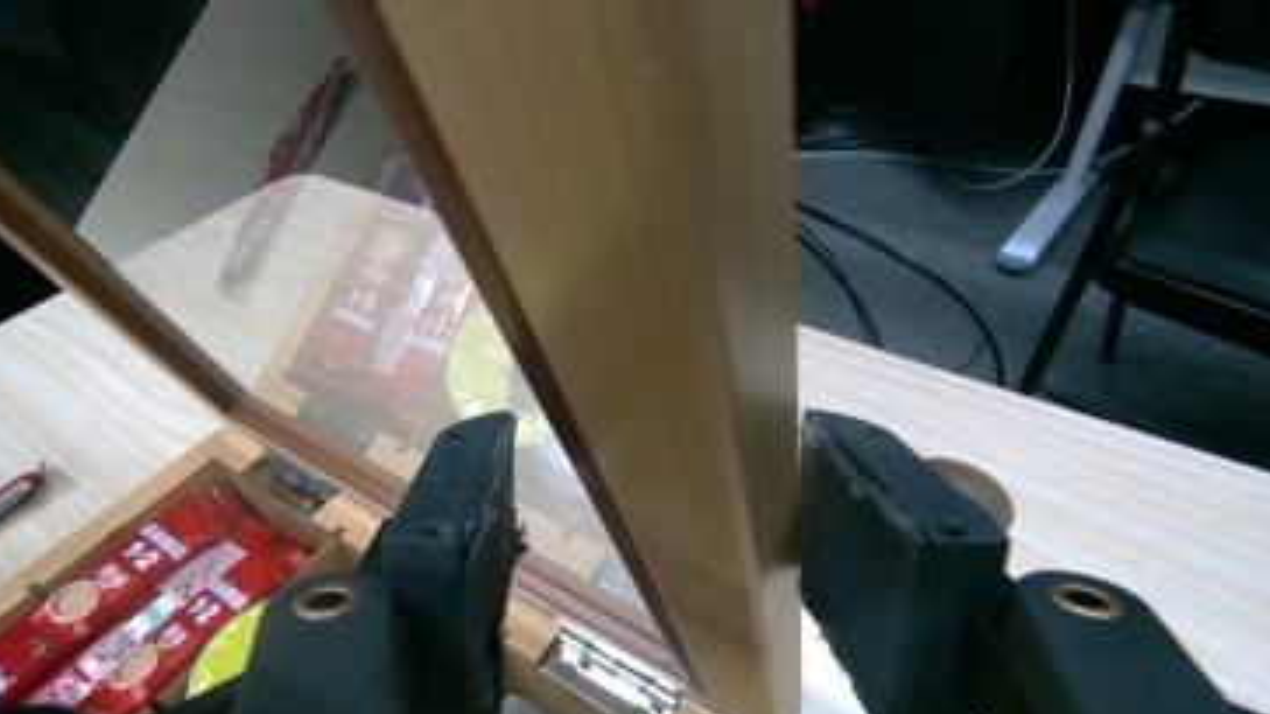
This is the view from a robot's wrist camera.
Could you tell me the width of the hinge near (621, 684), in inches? About 0.6 in.
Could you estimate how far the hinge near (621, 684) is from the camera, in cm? About 20.4 cm.
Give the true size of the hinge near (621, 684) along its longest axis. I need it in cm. About 3.6 cm.
